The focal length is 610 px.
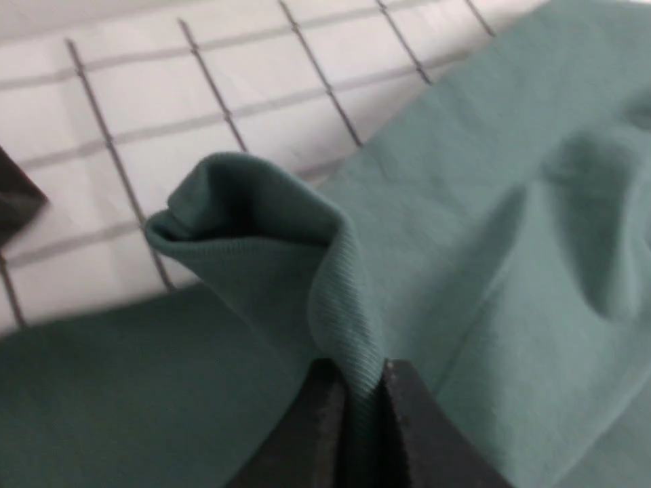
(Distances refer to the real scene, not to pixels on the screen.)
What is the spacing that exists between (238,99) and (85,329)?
0.119 metres

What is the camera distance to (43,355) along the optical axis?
212 millimetres

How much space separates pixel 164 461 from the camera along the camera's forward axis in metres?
0.206

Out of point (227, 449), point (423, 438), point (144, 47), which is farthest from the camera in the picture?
point (144, 47)

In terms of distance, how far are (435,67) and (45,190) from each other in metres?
0.191

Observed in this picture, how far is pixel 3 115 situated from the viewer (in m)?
0.248

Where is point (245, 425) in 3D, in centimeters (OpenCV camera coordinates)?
(-2.7, 6.1, 20.5)

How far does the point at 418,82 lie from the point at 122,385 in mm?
197

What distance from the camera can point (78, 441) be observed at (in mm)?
204

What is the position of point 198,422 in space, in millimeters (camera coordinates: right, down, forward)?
(-43, 60, 207)

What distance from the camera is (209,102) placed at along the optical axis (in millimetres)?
272

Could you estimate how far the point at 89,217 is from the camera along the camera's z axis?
9.32 inches

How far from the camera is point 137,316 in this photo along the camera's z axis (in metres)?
0.224

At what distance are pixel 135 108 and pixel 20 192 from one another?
0.196 ft

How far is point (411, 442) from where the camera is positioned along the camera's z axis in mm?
84

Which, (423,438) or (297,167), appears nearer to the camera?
(423,438)

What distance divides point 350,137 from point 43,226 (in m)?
0.132

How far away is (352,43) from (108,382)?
0.196 m

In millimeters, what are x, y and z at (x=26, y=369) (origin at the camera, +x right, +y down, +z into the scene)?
(-100, 42, 210)

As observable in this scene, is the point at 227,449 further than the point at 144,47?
No

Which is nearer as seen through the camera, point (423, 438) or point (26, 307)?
point (423, 438)

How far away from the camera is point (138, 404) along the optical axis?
0.210 meters

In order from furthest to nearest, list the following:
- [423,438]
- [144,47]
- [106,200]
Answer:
[144,47], [106,200], [423,438]
